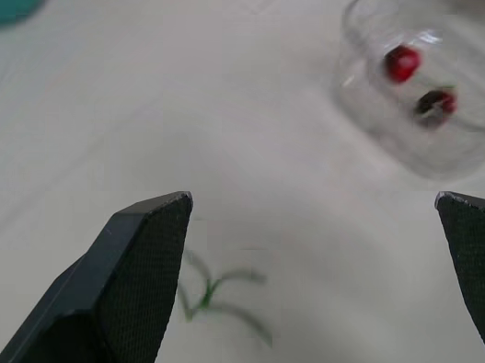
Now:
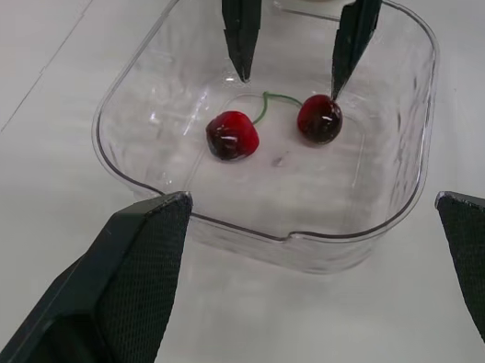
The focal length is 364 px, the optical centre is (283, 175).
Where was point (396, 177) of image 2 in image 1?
out of view
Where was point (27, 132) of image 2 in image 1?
[256, 22]
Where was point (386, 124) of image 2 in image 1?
out of view
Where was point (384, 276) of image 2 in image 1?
hidden
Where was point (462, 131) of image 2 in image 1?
out of view
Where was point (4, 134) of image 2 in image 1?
[241, 18]
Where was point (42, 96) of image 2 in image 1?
[271, 2]
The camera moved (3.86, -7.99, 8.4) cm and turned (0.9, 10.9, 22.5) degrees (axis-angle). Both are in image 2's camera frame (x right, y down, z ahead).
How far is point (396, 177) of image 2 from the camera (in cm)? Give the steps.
Match in image 1: out of view, so can't triangulate
Depth ≈ 24.6 cm
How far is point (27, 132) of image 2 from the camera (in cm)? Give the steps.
Match in image 1: (256, 22)
Lens distortion: small
Corrected for the turn = (256, 22) rotated by (-0.9, -10.9, -22.5) degrees = (128, 58)
Parallax in x = 128 - 27 = 101 px
Pixels from centre = 128 - 283 = -155 px
Depth = (focal length × move right - pixels from centre × move ahead) / parallax = (364 × 3.86 - (-155) × 8.4) / 101 = (1405.04 - (-1302)) / 101 = 2707.04 / 101 = 26.8 cm
